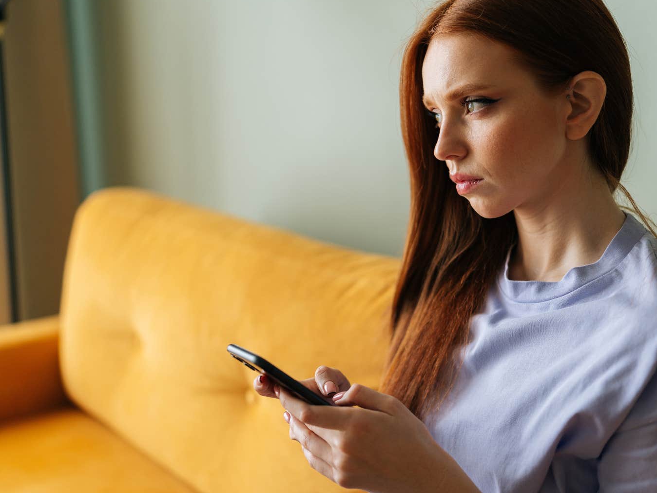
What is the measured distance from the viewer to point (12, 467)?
1.55 meters

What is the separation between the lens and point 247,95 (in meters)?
1.89

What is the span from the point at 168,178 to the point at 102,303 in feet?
2.09

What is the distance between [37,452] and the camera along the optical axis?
1.62 metres

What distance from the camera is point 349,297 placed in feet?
4.04

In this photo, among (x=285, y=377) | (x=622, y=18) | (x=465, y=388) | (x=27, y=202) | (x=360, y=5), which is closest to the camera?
(x=285, y=377)

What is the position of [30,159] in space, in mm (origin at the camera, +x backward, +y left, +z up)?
(-2417, 938, 273)

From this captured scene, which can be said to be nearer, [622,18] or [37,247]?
[622,18]

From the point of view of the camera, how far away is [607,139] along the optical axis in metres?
0.86

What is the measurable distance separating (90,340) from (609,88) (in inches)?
51.7

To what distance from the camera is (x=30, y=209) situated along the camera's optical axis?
2445 millimetres

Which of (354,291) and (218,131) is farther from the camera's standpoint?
(218,131)

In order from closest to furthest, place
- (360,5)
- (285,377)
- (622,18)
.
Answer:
(285,377) → (622,18) → (360,5)

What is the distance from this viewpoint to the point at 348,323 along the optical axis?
1198 mm

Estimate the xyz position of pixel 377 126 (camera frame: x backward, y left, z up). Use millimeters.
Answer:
(-1545, -99, 242)

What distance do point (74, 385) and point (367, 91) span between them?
974 millimetres

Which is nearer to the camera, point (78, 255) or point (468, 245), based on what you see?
point (468, 245)

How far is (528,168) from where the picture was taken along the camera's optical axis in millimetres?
819

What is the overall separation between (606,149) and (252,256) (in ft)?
2.41

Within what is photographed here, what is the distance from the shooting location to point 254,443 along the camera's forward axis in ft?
4.25

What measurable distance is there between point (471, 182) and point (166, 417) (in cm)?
91

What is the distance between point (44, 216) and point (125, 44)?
0.62 metres

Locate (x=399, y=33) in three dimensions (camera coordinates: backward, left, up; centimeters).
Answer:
(-145, -13, 40)
